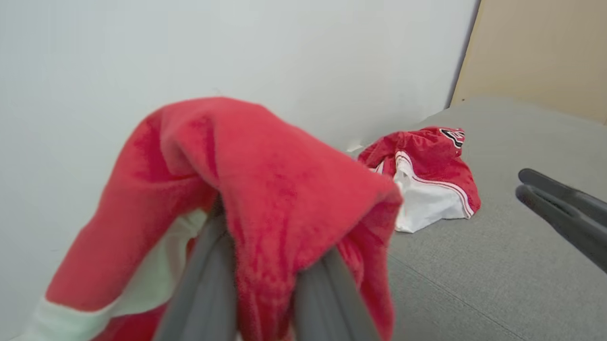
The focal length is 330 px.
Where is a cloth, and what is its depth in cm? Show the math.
Location: (414, 156)
Opposite edges: (407, 131), (431, 223)
Size in the image = sqrt((431 - 407)^2 + (223 - 131)^2) = 95 px
Actual size: about 14.6 cm
Depth = focal length * actual size / size in the image = 330 * 14.6 / 95 = 50.7 cm
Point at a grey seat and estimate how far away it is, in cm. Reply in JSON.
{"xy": [504, 300], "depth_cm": 39.5}
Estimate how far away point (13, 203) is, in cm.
49.9
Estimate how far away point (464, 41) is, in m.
1.49
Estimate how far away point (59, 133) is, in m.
0.51
